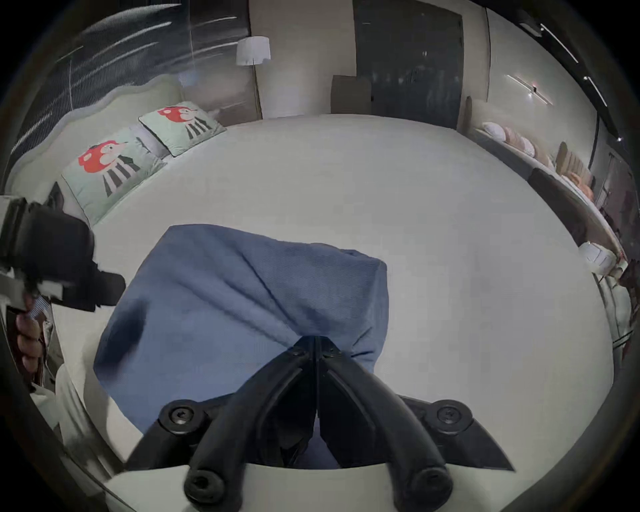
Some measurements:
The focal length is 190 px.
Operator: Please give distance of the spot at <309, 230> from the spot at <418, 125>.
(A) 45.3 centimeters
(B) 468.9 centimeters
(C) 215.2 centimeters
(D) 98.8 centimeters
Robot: D
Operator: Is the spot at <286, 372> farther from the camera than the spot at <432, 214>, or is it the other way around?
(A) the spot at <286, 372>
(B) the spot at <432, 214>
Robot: B
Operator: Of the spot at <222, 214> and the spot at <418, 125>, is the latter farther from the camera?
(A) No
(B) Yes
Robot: B
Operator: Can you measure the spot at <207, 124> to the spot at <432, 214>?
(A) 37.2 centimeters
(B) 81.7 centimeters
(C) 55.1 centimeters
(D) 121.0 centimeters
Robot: D
